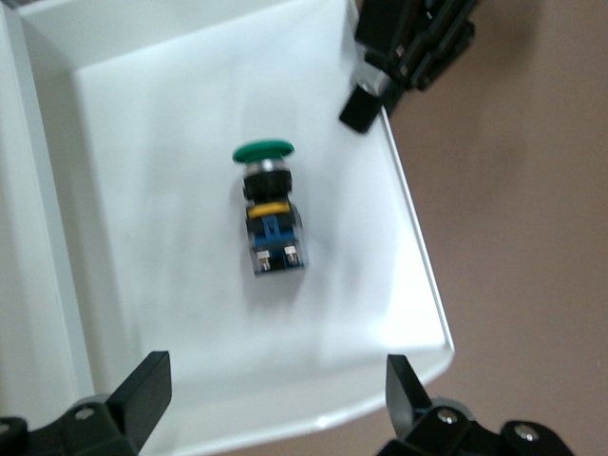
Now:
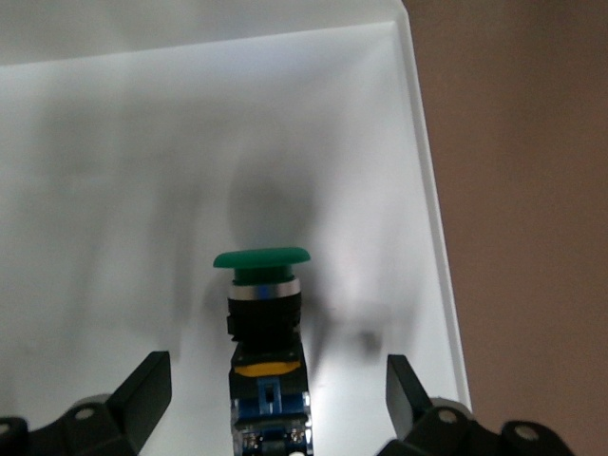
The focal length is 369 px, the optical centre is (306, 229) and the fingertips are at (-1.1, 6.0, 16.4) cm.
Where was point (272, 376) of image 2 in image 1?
[271, 214]
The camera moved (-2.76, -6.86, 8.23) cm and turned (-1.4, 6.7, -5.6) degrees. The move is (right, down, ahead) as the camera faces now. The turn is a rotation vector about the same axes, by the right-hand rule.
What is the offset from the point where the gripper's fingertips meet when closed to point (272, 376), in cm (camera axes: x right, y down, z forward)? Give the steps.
In image 1: (271, 214)
Lens distortion: small
Corrected for the turn = (271, 214) rotated by (1.4, -6.7, 5.6) degrees = (229, 199)
Shift in y = 199 - 376 = -177 px
Pixels from centre = 199 - 229 = -30 px
Depth = (focal length * move down - pixels from centre * move ahead) / shift = (369 * (-6.86) - (-30) * 8.23) / (-177) = (-2531.34 - (-246.9)) / (-177) = -2284.44 / (-177) = 12.9 cm
Right of the camera = (x - centre x) * depth / focal length = (272 - 306) * 12.9 / 369 = -1.2 cm
Down from the camera = (y - centre y) * depth / focal length = (376 - 229) * 12.9 / 369 = 5.1 cm
Offset = (right, down, depth) - fingertips = (-1.2, 5.1, 12.9) - (-1.1, 6.0, 16.4) = (-0.1, -0.9, -3.5) cm
Is that point where the fingertips would close? maybe
